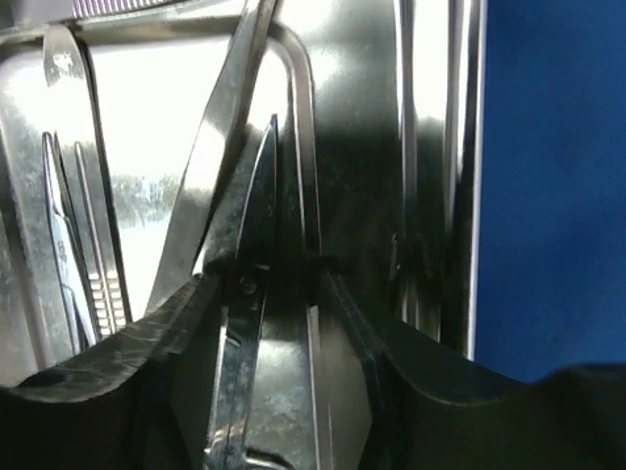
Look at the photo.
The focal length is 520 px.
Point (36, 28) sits 12.9 centimeters from the camera.
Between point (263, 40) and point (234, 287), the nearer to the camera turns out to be point (263, 40).
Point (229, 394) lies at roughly 16.1 centimeters from the camera.
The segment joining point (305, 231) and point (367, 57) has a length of 4.8 centimeters.
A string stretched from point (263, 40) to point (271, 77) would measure 0.9 centimeters.
